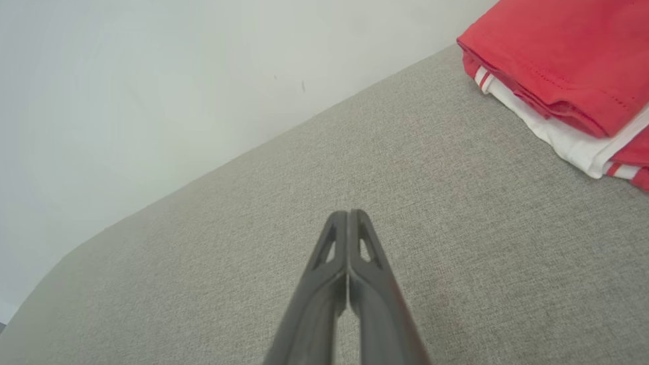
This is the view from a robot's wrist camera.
In this image, which is closer: pixel (x=225, y=247) or pixel (x=27, y=231)? Tell me briefly.
=> Should be pixel (x=225, y=247).
Where along the depth axis is pixel (x=192, y=189), counting from the camera? Tell me briefly.
=> 0.471 m.
How far is pixel (x=535, y=193) from where the picture was taken? Tell me briefly.
=> The depth is 0.173 m.
Pixel (x=27, y=231) and pixel (x=192, y=189): distance? Tell me briefly.
=> approx 0.644 m
Please report the distance between the lens and pixel (x=511, y=343). Tell me briefly.
=> It's roughly 0.130 m from the lens.
